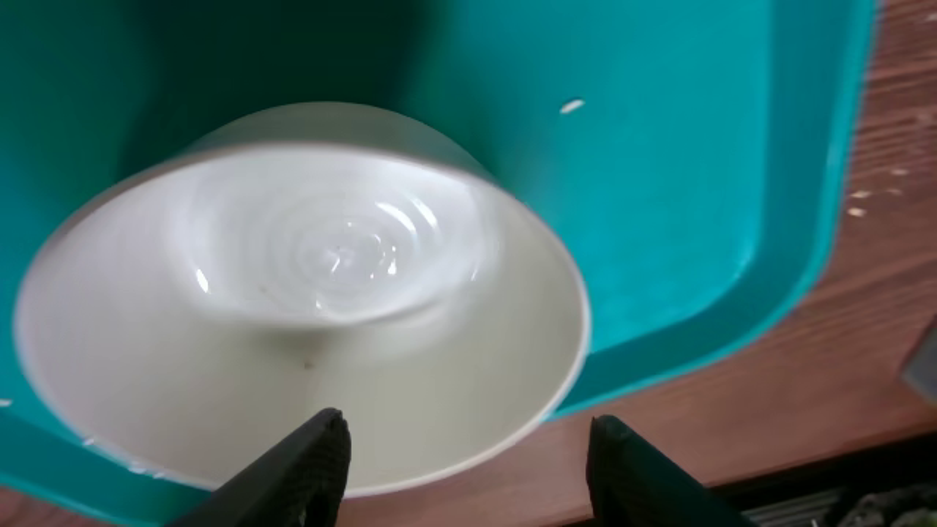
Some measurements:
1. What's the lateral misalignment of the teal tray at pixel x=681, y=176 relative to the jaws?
2.6 in right
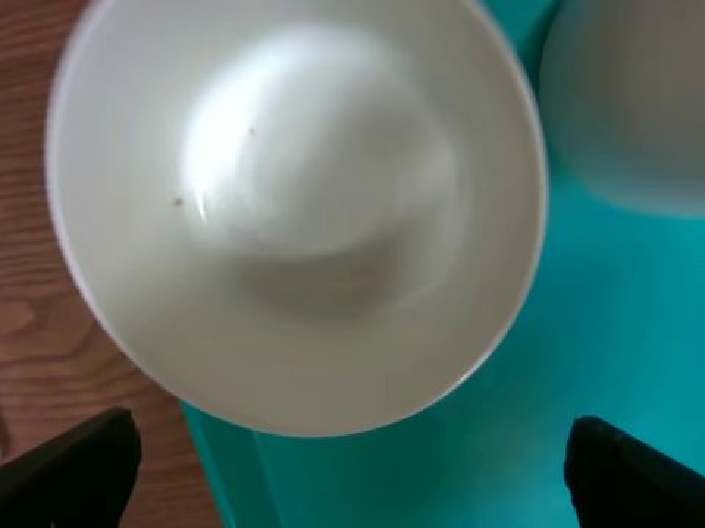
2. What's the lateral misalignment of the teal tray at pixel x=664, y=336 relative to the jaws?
3.8 in right
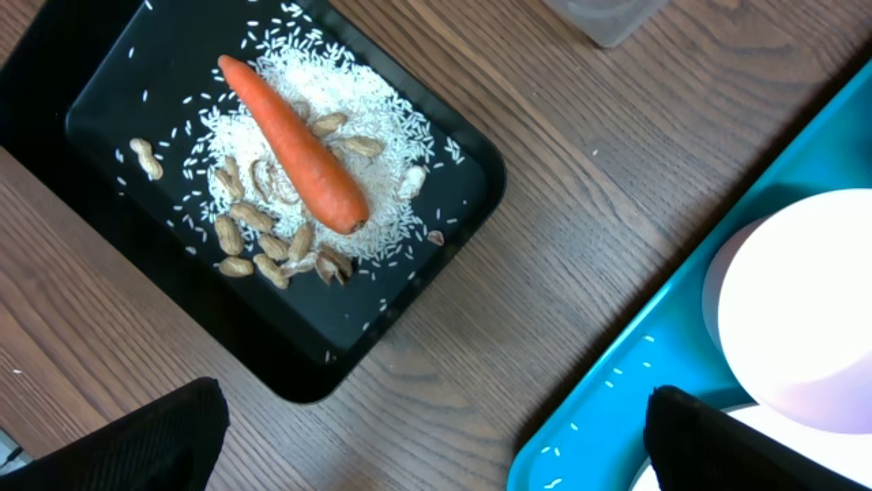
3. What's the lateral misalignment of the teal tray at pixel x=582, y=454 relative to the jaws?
3.6 in right
